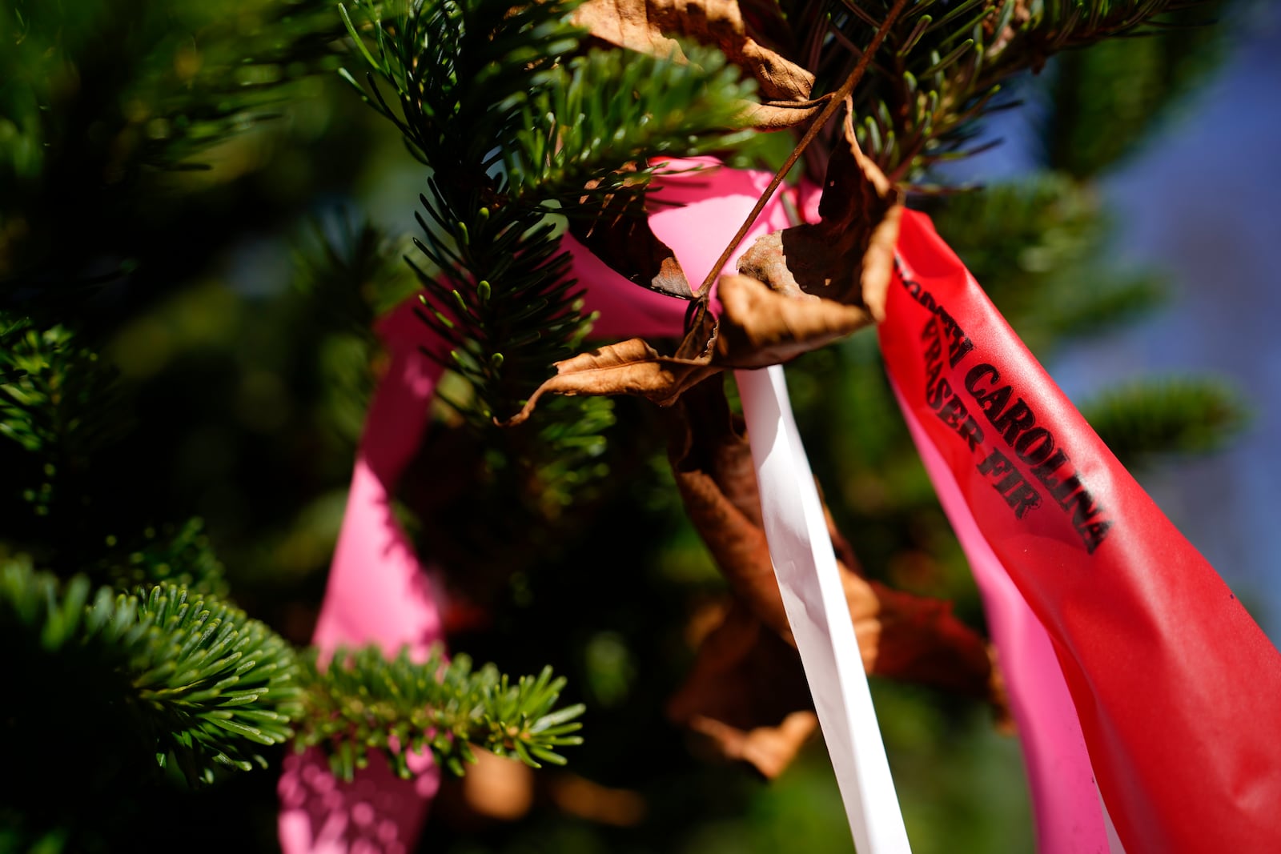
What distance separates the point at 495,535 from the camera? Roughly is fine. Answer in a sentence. From the viewpoint of this photo, the point at 495,535 is 20 centimetres away.
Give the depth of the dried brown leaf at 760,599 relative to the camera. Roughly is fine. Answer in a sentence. From the viewpoint of this photo, the dried brown leaf at 760,599 is 16 centimetres away.
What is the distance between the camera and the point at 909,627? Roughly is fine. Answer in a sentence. From the lens, the point at 909,627 is about 17 centimetres away.
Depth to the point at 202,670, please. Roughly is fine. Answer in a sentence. From the look of it, the point at 202,670 is 13 centimetres from the camera.
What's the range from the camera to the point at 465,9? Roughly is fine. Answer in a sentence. The image puts the point at 465,9 at a depth of 12 centimetres.
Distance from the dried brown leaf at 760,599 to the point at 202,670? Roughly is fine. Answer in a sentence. The actual distance between the point at 202,670 and the dried brown leaf at 760,599 is close to 10 centimetres.
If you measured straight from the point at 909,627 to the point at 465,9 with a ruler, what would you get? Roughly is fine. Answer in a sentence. The 3D distance between the point at 909,627 and the point at 465,9 comes to 14 centimetres.
